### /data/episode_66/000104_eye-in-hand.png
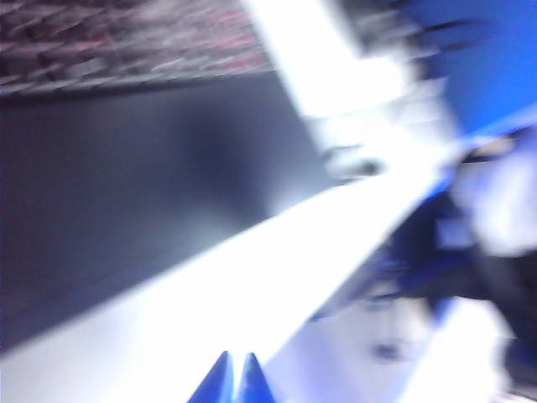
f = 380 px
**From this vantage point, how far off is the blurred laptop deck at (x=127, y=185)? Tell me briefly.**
16.8 cm or so.

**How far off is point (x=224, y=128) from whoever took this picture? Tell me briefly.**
Close to 21.6 cm.

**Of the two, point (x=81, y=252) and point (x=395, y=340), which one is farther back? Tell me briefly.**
Point (x=395, y=340) is the more distant one.

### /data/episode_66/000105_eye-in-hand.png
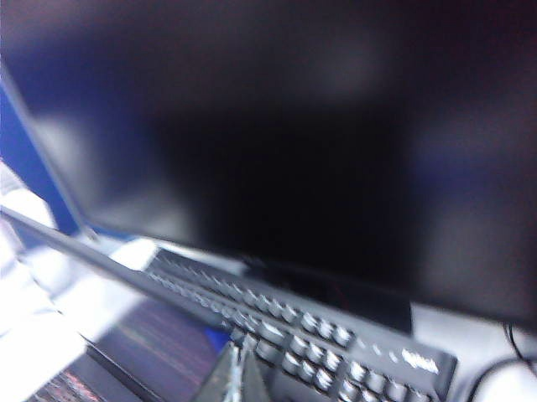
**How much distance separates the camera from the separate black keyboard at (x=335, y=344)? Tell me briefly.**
38.4 cm from the camera.

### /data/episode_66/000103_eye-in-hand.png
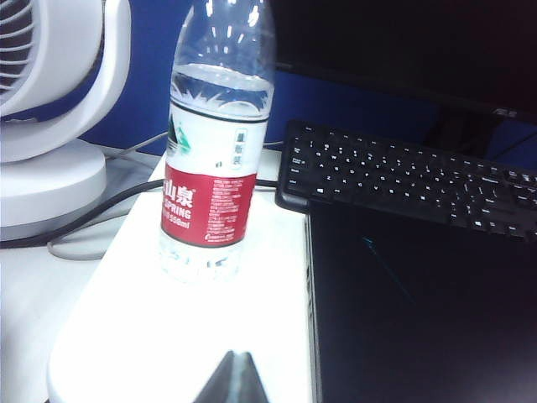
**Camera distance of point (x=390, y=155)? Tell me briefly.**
Roughly 49.7 cm.

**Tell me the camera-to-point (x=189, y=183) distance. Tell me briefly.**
The depth is 24.4 cm.

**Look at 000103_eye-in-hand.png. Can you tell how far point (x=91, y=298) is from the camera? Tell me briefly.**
About 24.6 cm from the camera.

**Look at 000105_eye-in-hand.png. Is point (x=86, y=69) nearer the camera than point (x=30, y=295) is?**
yes

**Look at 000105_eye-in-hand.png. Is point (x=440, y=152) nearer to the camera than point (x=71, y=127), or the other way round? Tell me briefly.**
Point (x=440, y=152) sits closer.

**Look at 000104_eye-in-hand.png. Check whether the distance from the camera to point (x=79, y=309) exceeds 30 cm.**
no

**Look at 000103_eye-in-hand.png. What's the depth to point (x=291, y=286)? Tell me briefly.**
About 30.7 cm from the camera.

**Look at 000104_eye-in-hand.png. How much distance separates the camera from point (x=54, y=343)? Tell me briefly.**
It's 14.6 cm away.

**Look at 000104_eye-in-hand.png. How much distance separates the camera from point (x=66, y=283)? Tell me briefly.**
Maybe 14.1 cm.

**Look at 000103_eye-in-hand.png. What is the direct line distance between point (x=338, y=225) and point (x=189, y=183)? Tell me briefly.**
Around 15.9 cm, point to point.

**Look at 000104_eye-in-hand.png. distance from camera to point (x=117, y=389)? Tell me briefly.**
Point (x=117, y=389) sits about 15.6 cm away.

